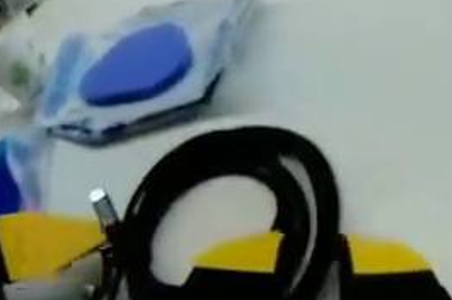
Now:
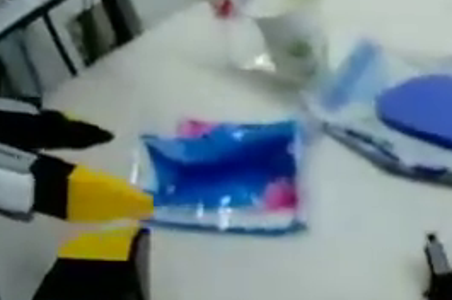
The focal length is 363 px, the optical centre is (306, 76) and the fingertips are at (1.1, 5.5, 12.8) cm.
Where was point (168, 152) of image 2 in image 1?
out of view
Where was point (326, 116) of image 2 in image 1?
[47, 122]
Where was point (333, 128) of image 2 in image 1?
[55, 129]
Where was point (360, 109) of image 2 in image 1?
[73, 101]
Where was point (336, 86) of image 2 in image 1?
[53, 91]
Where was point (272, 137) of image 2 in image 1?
out of view
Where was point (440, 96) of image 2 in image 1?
[128, 55]
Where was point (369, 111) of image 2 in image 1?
[78, 99]
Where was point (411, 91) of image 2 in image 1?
[106, 63]
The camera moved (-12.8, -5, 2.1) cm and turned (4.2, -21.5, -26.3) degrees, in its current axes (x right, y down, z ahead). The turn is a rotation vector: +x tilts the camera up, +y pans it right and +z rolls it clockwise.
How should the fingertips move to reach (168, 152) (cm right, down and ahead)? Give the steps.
In image 1: out of view, so can't triangulate
Depth ≈ 25.8 cm
Right of the camera ≈ -10.5 cm
Down from the camera ≈ 5.8 cm
Offset = (right, down, depth) − fingertips = (-10.5, 5.8, 25.8) − (1.1, 5.5, 12.8) = (-11.6, 0.3, 13.0) cm
Is that point where the fingertips would close? no
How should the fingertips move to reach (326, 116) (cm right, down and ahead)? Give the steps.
In image 1: (47, 122)
Lens distortion: too large to triangulate
Depth ≈ 28.7 cm
Right of the camera = (x − centre x) × depth / focal length = (326 − 306) × 28.7 / 363 = 1.6 cm
Down from the camera = (y − centre y) × depth / focal length = (116 − 76) × 28.7 / 363 = 3.2 cm
Offset = (right, down, depth) − fingertips = (1.6, 3.2, 28.7) − (1.1, 5.5, 12.8) = (0.5, -2.3, 15.9) cm
Is that point where the fingertips would close? no
